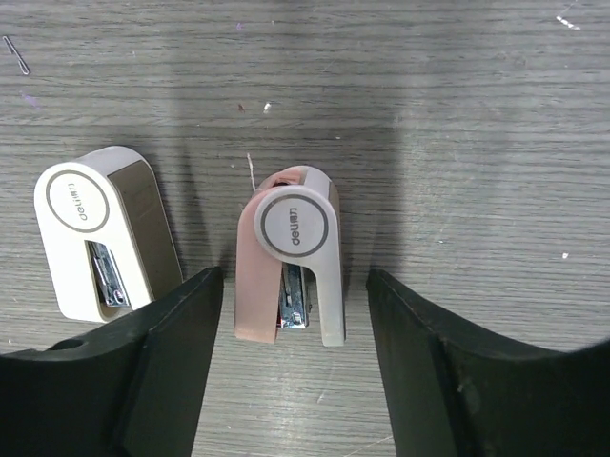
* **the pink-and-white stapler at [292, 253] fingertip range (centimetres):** 3.3
